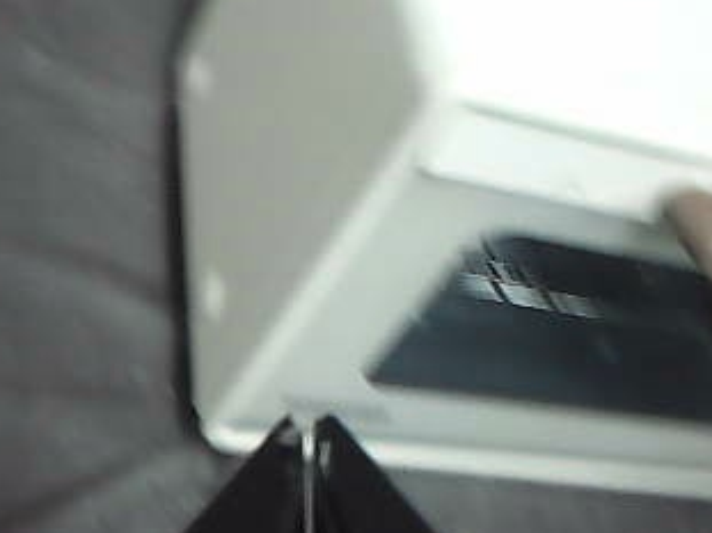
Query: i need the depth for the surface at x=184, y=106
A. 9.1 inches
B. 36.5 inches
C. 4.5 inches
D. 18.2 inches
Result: D
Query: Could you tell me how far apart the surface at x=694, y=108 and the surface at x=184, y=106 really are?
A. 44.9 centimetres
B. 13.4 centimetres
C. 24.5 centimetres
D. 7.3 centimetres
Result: C
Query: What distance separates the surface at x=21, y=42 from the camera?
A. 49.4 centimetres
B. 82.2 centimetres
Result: A
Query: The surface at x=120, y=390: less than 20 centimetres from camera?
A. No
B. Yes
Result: A
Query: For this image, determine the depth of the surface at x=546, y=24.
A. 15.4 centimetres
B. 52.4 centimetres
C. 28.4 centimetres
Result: C
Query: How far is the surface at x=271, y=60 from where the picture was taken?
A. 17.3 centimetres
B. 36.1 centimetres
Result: B
